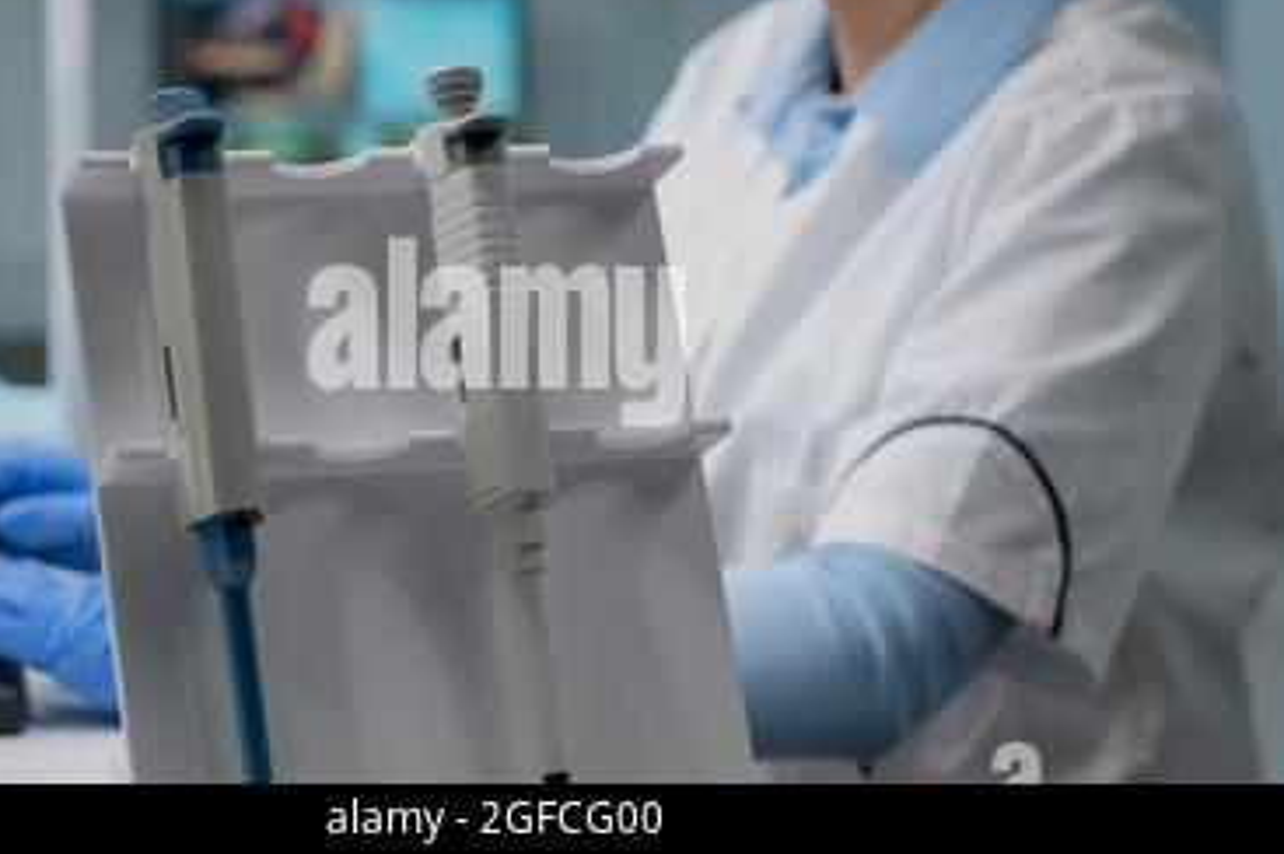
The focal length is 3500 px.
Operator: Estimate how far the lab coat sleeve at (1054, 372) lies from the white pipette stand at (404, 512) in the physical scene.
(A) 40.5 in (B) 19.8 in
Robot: (B) 19.8 in
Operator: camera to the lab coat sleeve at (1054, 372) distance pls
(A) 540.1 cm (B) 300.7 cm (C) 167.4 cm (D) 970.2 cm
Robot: (C) 167.4 cm
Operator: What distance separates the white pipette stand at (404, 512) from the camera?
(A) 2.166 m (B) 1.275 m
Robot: (B) 1.275 m
